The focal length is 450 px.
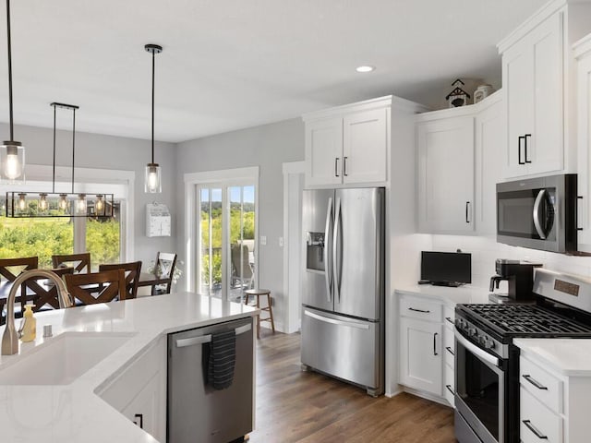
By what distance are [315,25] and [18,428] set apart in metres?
2.38

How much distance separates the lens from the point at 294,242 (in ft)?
17.5

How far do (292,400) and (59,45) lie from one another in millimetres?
2999

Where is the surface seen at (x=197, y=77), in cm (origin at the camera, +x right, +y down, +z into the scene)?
(-79, -115, 359)

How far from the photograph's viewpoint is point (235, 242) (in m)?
6.15

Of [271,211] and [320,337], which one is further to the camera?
[271,211]

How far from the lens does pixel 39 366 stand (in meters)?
1.89

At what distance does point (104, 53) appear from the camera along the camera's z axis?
310cm

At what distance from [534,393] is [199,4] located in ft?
8.16

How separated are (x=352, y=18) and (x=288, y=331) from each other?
12.2 ft

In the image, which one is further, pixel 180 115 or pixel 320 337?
pixel 180 115

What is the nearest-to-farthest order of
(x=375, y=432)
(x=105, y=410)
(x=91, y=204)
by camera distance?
1. (x=105, y=410)
2. (x=375, y=432)
3. (x=91, y=204)

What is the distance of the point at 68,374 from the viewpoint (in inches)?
83.4

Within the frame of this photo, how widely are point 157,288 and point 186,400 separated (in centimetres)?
399

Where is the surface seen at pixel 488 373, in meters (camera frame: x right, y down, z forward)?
(1.00, 0.79, 2.35)

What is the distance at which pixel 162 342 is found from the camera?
7.50 feet

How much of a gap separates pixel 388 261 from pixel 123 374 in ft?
7.65

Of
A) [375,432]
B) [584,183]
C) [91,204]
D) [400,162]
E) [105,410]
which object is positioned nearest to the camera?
[105,410]

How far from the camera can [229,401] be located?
2619 mm

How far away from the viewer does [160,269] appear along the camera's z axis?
19.1ft

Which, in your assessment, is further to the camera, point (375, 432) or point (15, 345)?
point (375, 432)

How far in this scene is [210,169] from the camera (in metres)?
6.40

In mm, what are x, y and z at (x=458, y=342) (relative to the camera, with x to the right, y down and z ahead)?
(1006, 750, 2779)
